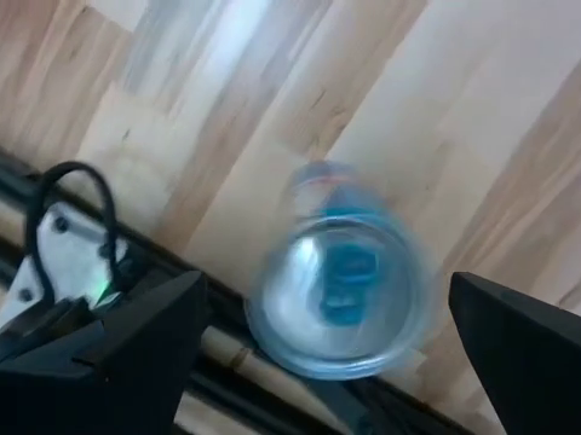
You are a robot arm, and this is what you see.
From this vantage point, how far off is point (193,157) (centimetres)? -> I'd estimate 24.1 centimetres.
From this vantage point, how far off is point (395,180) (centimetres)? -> I'd estimate 23.7 centimetres.
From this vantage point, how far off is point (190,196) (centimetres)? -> I'd estimate 24.8 centimetres.
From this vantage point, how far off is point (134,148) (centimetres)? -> I'd estimate 24.2 centimetres.
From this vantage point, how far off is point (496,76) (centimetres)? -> I'd estimate 21.7 centimetres.
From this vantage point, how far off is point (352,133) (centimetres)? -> I'd estimate 23.1 centimetres.
